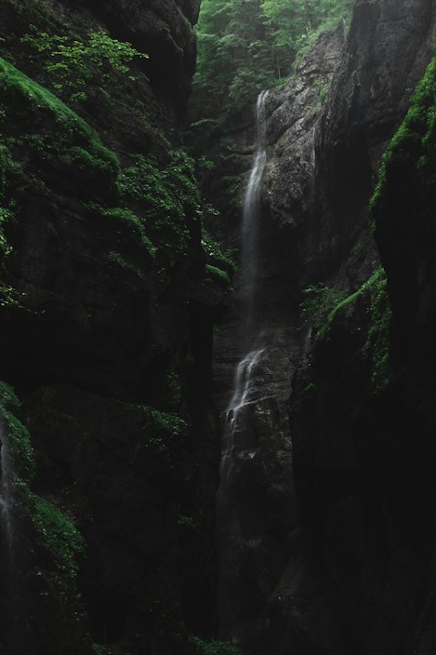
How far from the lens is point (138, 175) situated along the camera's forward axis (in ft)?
78.5

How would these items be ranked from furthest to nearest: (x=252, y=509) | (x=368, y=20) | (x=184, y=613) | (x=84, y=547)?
(x=252, y=509)
(x=368, y=20)
(x=184, y=613)
(x=84, y=547)

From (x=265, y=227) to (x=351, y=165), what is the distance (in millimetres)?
7201

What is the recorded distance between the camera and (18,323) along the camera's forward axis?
773 inches

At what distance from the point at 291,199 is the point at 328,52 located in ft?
21.2

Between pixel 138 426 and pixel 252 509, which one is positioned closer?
pixel 138 426

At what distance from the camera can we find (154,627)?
2035 centimetres

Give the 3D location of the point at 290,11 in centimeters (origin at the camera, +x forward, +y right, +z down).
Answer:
(4022, 312, -1353)

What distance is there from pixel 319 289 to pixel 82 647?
15.6 m

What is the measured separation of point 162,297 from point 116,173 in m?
3.23

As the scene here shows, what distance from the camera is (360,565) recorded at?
26.6 m

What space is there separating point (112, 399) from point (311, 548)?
11116 millimetres

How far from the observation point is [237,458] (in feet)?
108

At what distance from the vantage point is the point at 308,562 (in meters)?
29.7

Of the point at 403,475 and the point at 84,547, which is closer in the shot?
the point at 84,547

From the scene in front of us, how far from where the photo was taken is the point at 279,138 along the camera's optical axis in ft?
120

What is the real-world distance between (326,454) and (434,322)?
29.8 feet

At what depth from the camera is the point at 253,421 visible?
33.1 metres

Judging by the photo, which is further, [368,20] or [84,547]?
[368,20]

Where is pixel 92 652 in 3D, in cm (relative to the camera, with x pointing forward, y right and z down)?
(1734, -230, 596)

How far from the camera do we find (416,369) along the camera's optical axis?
19978 millimetres

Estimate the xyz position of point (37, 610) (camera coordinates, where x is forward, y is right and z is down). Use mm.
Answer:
(16211, -3081, 4849)

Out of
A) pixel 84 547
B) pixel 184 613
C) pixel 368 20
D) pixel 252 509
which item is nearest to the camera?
pixel 84 547
